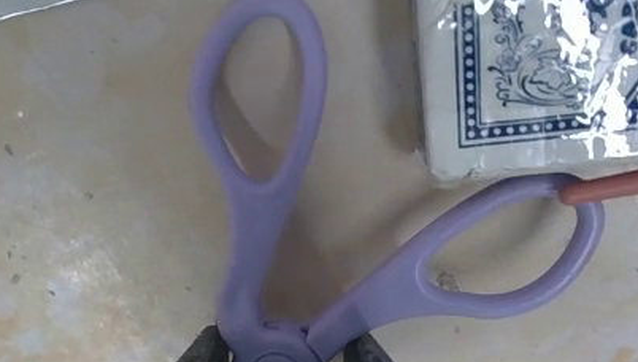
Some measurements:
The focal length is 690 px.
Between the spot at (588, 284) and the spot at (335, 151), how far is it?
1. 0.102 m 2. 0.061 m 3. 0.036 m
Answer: 2
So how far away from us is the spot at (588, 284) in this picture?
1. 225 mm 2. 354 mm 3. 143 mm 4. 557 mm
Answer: 3
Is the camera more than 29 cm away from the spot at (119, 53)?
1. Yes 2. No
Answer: 2
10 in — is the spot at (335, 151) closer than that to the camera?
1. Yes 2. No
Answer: 1
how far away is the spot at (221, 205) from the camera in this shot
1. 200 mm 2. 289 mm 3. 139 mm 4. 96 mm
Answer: 3
